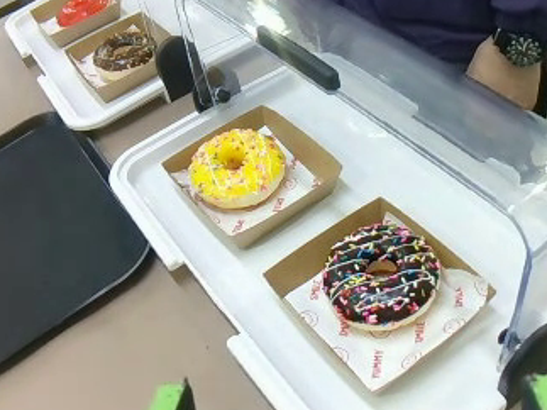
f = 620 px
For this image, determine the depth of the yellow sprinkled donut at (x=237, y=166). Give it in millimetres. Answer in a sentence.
Seen from the camera, the yellow sprinkled donut at (x=237, y=166) lies at a depth of 582 mm.
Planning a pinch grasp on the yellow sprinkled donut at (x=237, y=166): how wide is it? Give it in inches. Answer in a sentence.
The physical width of the yellow sprinkled donut at (x=237, y=166) comes out to 3.6 in.
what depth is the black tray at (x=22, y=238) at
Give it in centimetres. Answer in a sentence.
In this image, the depth of the black tray at (x=22, y=238) is roughly 60.9 cm.
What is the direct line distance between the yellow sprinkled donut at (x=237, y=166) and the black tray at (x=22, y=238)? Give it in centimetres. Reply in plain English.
Straight-line distance, the yellow sprinkled donut at (x=237, y=166) to the black tray at (x=22, y=238): 25.2 cm.
